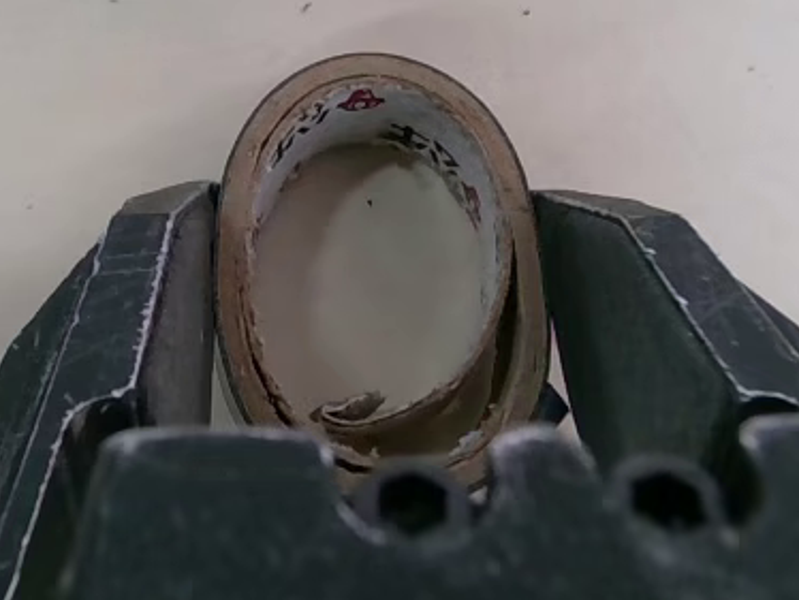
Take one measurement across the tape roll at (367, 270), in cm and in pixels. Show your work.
True size: about 3.9 cm
Edge pixels: (216, 270), (539, 270)
Size in pixels = 539 - 216 = 323 px
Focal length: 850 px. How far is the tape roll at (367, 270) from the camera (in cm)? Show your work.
Distance = focal length * true size / size in pixels = 850 * 3.9 / 323 = 10.3 cm
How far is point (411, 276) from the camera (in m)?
0.112
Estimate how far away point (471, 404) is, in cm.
10.1
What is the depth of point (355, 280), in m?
0.111
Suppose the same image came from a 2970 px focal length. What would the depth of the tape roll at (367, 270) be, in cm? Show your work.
Distance = focal length * true size / size in pixels = 2970 * 3.9 / 323 = 35.9 cm
